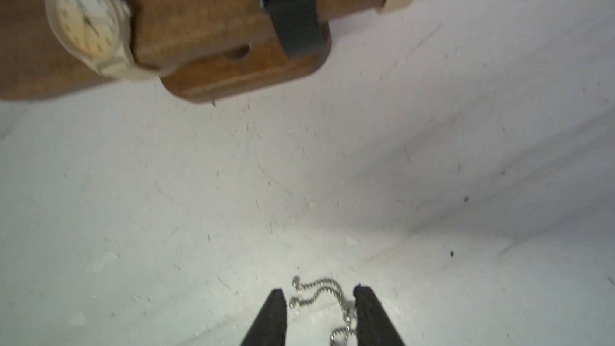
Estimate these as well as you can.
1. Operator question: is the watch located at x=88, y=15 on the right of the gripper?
no
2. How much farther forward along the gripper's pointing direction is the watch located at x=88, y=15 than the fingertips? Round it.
Around 6 cm forward.
